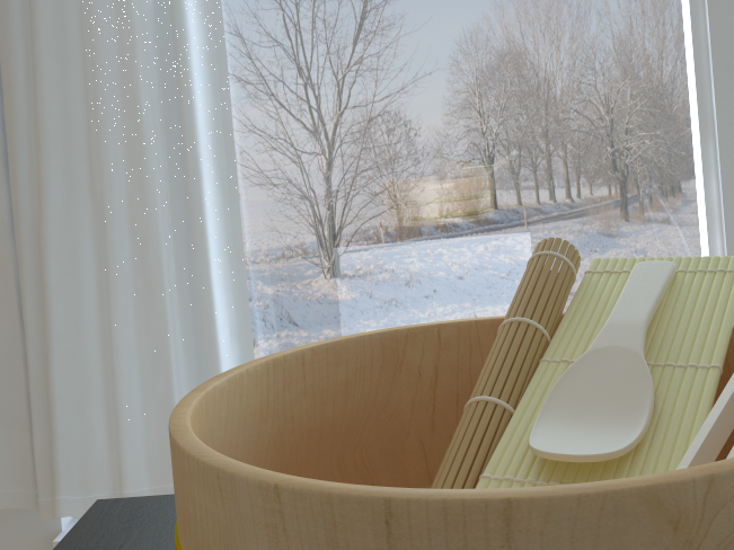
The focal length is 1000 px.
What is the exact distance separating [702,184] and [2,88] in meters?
1.30

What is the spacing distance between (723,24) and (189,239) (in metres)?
1.06

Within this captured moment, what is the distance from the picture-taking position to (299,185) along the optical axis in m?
1.93

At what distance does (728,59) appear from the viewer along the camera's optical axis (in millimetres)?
1822

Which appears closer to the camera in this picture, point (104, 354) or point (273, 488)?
point (273, 488)

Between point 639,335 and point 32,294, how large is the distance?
1364mm

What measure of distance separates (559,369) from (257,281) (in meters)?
1.35

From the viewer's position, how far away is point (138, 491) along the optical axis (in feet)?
5.89

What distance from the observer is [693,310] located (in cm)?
67

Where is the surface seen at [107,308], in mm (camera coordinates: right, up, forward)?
(-453, -56, 1770)

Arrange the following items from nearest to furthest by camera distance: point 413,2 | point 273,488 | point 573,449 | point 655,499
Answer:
point 655,499, point 273,488, point 573,449, point 413,2

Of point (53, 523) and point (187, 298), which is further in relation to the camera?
point (53, 523)

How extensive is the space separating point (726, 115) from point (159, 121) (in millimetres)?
1049

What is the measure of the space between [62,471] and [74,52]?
0.73 meters

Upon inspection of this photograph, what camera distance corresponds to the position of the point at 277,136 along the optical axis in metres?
1.92

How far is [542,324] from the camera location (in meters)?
0.69

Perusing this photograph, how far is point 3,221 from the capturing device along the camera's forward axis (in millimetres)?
1782

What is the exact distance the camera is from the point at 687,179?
1.89 m

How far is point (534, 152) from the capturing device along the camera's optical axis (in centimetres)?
190

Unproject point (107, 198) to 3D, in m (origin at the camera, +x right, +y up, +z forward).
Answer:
(-0.45, 0.13, 1.75)

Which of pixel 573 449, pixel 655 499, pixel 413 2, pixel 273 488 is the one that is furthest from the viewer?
pixel 413 2

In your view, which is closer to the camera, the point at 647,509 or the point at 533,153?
the point at 647,509

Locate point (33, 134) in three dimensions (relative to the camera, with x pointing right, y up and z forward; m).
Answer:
(-0.59, 0.25, 1.75)
